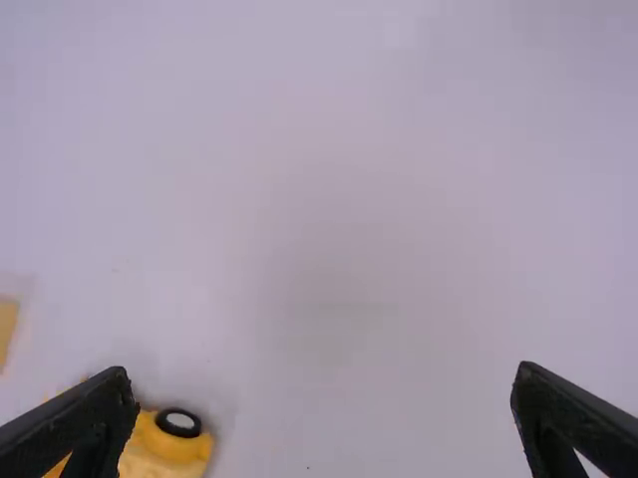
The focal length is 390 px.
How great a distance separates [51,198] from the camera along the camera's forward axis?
234 millimetres

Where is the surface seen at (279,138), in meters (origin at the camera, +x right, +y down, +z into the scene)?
(-0.025, -0.065, 0.241)

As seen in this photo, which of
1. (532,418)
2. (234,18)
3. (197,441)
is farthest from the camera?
(234,18)

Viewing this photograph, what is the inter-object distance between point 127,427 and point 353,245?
0.558 feet

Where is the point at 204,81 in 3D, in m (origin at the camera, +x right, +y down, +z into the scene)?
(-0.071, -0.100, 0.239)

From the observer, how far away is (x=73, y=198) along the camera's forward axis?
23.4 centimetres

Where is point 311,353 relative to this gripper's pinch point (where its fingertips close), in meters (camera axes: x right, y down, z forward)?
(-0.006, 0.033, 0.146)

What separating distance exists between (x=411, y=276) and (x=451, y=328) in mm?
42

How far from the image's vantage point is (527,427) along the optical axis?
0.288 ft

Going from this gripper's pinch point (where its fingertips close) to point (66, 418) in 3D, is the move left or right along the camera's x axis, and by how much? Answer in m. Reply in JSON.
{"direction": "left", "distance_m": 0.048}

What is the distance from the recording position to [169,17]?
23.9cm

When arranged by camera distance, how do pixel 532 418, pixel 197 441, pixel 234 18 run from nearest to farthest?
pixel 532 418
pixel 197 441
pixel 234 18

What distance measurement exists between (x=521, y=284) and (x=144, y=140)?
253 millimetres

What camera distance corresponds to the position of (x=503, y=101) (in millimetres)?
250

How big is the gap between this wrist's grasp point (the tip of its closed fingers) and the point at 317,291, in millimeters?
147

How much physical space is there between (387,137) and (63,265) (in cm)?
21.3

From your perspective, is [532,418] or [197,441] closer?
[532,418]

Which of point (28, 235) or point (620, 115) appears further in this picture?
point (620, 115)

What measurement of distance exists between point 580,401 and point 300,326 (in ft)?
0.60

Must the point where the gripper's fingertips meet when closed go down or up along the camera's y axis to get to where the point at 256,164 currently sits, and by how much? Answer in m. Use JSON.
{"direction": "up", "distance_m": 0.083}

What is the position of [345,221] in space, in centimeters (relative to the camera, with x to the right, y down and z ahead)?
(1.6, -1.4, 24.3)

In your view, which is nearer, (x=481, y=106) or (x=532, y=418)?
(x=532, y=418)

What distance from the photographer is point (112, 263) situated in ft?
0.77

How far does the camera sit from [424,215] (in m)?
0.25

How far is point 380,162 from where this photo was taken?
0.24 metres

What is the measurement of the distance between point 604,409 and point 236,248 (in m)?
0.20

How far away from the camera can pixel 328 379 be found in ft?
0.79
